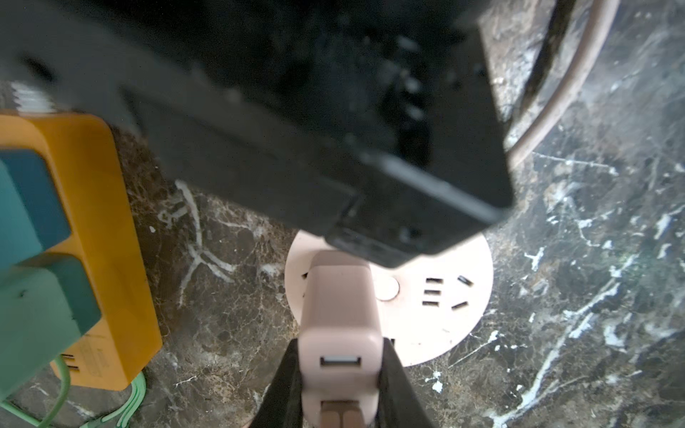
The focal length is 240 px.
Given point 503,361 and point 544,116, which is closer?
point 544,116

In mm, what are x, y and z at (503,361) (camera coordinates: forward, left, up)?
(166, -115, -95)

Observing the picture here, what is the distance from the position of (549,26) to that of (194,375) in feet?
0.976

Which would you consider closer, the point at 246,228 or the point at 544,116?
the point at 544,116

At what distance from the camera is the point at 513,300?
0.148 m

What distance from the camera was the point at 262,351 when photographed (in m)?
0.178

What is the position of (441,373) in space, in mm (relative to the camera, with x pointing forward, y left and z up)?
(174, -74, -108)

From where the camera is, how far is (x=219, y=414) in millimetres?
207

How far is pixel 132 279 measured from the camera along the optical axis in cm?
15.0

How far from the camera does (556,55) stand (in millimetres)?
104

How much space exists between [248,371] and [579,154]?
24.5cm

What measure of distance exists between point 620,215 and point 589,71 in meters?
0.074

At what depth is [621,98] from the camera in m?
0.108

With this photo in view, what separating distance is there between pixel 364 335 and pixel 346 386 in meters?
0.018

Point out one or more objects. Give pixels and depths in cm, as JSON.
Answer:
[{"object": "round pink socket", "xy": [437, 296], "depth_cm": 12.2}, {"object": "orange power strip", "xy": [103, 222], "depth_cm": 12.9}, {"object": "pink plug", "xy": [339, 303], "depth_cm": 7.7}]

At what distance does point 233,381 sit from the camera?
19.1cm

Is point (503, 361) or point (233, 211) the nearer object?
point (233, 211)

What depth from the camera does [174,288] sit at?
6.41 inches
